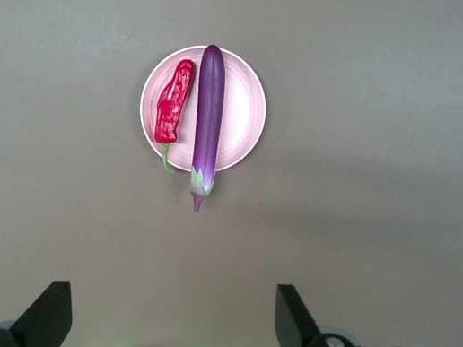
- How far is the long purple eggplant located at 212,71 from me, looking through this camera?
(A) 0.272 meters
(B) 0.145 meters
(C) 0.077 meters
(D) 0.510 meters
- (D)
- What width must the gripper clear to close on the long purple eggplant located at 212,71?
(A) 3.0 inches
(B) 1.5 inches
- (B)
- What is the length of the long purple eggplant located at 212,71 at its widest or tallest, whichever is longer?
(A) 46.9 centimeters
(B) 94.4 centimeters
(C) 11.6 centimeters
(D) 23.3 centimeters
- (D)
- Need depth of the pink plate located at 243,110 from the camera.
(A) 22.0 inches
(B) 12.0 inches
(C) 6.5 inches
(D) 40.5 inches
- (A)
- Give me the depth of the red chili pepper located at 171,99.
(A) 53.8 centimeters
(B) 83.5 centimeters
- (A)
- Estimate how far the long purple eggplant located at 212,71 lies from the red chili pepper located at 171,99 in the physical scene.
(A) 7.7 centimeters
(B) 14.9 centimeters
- (A)
